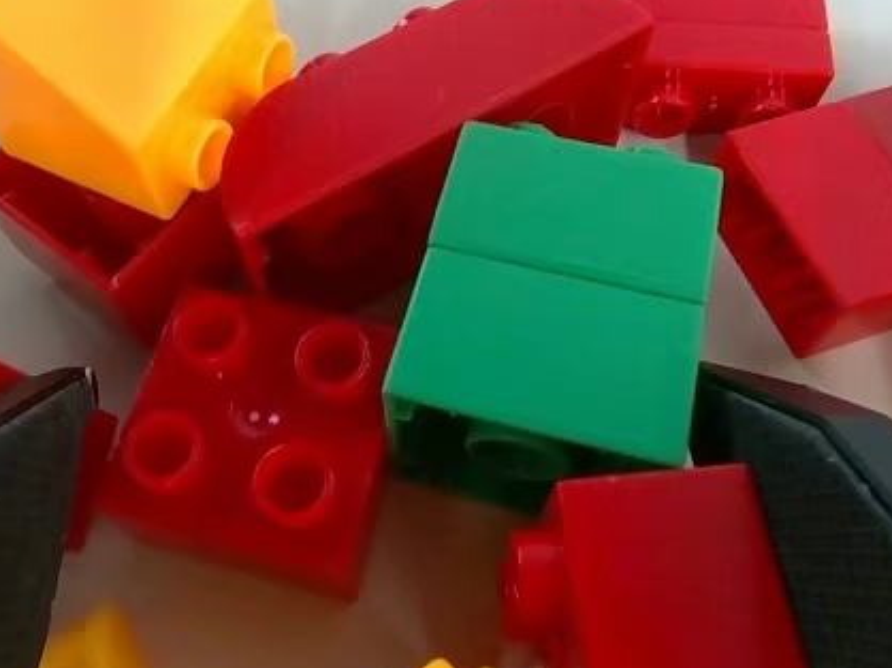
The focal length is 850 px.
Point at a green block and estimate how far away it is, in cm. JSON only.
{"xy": [626, 218], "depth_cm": 9.5}
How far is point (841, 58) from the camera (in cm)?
14.3
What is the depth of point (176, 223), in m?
0.10
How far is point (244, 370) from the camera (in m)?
0.10
